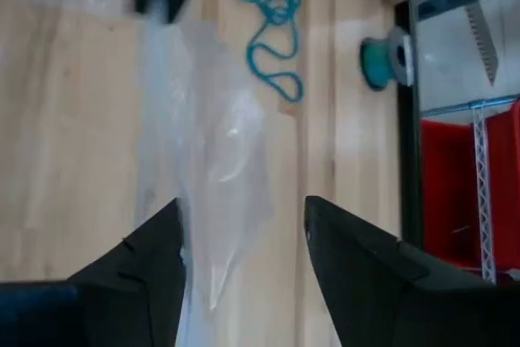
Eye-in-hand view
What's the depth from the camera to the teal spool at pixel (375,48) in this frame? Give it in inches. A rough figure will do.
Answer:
15 inches.
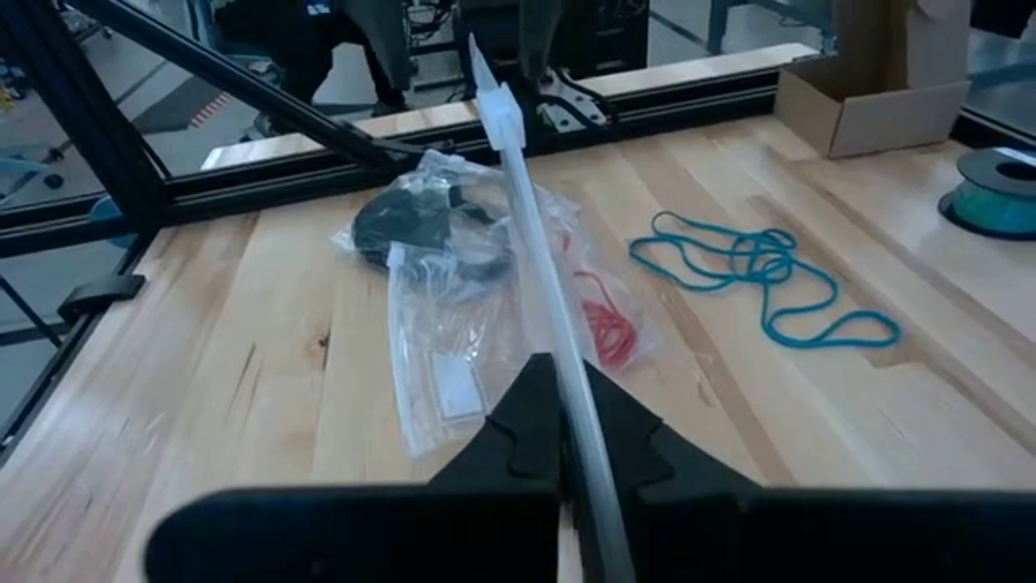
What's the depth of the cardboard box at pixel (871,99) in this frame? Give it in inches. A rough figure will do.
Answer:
17 inches.
